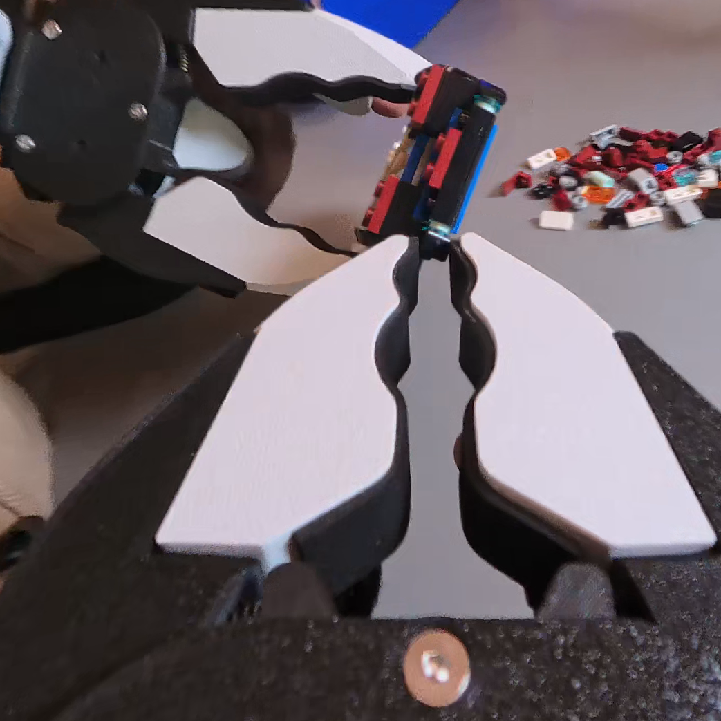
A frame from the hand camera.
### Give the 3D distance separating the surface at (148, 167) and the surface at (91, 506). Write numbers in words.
one hundred fifty-two millimetres

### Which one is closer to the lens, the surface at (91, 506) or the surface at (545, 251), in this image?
the surface at (91, 506)

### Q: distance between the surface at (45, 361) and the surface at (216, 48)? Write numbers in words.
two hundred sixty millimetres

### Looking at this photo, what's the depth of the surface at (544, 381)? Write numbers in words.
eighty-three millimetres

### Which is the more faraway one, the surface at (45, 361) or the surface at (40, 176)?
the surface at (45, 361)

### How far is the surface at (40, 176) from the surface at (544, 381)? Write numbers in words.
one hundred ninety-two millimetres

